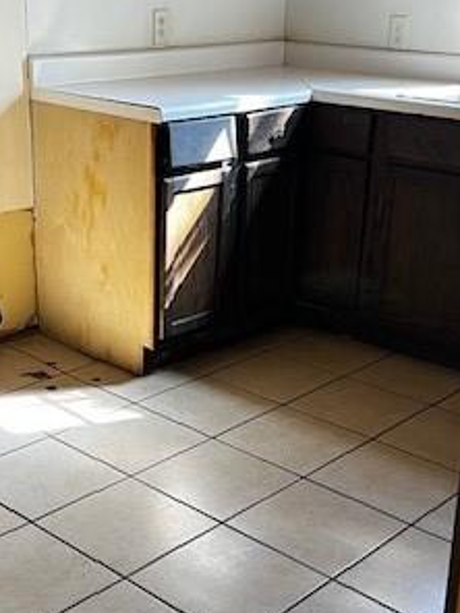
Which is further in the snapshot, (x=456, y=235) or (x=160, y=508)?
(x=456, y=235)

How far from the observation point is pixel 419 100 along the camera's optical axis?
10.7 ft

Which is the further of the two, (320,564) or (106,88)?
(106,88)

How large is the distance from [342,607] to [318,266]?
1731 millimetres

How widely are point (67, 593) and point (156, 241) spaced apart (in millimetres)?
1285

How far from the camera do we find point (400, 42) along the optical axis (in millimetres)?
3912

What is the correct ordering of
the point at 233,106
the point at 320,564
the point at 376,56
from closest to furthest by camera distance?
the point at 320,564 → the point at 233,106 → the point at 376,56

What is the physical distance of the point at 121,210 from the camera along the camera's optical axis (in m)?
3.14

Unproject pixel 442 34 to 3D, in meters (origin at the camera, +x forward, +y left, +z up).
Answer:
(3.81, -0.79, 1.02)

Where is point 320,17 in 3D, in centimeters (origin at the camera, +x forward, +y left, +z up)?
(414, -37, 118)

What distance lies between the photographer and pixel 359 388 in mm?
3260

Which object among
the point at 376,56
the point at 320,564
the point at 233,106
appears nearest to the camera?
the point at 320,564

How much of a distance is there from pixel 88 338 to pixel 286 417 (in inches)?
32.3

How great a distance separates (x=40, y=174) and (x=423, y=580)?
6.33 ft

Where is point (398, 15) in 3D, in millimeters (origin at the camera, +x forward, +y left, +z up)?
(3908, -646, 1116)

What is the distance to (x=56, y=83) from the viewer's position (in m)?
3.37

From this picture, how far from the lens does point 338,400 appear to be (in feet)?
10.4

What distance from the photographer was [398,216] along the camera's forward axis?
338 centimetres

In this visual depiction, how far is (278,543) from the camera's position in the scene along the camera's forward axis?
2337 millimetres

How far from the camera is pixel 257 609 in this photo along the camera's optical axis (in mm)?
2086

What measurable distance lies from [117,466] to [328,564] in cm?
68

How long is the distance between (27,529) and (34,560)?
0.14m
